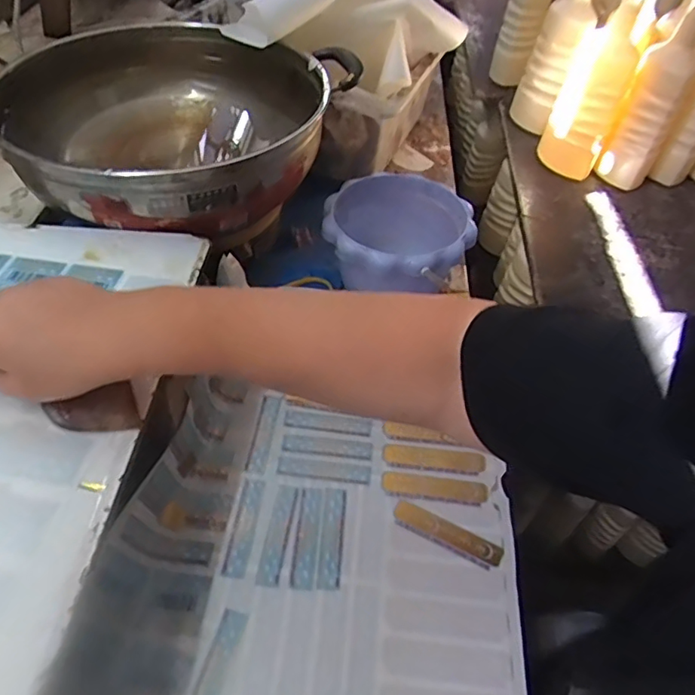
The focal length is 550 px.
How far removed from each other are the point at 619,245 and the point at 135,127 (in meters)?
0.604

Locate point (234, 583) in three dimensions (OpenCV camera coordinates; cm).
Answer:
(-8.8, 18.3, 43.4)

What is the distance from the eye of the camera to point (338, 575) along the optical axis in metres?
0.437

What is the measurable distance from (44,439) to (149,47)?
0.509 m

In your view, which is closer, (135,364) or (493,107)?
(135,364)

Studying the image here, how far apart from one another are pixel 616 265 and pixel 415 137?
0.388m

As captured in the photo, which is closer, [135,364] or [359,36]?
[135,364]

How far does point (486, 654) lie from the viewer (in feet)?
1.336

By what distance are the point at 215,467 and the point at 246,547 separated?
0.080 metres

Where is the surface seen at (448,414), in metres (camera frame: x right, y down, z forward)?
(0.067, 0.044, 0.365)

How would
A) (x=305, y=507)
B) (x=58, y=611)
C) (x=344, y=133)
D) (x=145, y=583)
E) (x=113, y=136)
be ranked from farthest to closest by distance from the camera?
1. (x=344, y=133)
2. (x=113, y=136)
3. (x=305, y=507)
4. (x=145, y=583)
5. (x=58, y=611)

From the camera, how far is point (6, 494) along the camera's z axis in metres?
0.344

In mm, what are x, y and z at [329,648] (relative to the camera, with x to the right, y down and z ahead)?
(-13, 221, 410)

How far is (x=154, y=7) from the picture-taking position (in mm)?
1146

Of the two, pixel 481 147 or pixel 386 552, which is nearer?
pixel 386 552

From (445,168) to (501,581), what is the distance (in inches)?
23.39

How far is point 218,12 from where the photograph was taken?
3.012ft

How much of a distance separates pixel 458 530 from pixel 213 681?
0.216 meters

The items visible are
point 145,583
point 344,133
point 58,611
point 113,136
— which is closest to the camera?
point 58,611

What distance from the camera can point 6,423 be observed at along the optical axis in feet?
1.212

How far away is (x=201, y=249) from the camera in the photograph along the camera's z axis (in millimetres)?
486

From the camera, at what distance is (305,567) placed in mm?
441

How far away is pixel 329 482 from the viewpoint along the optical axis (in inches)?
19.43
